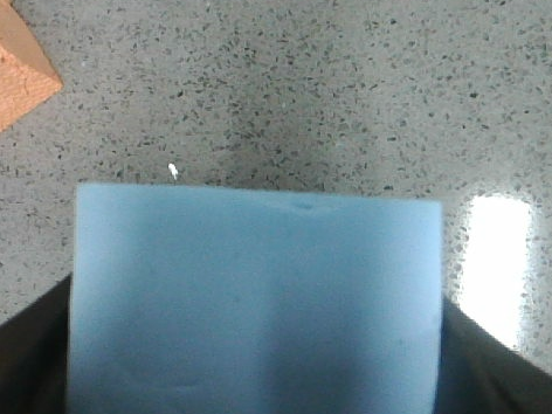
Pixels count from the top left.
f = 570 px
- From this vantage point, how far off is the spot at 351,378? Tell me briefly.
- The spot at 351,378 sits about 89 mm away.
- farther from camera: the spot at 353,234 or the spot at 542,88? Tell me briefly.
- The spot at 542,88 is further.
- Which lies at the greater depth: the spot at 450,253 or the spot at 213,252? Tell me briefly.
- That's the spot at 450,253.
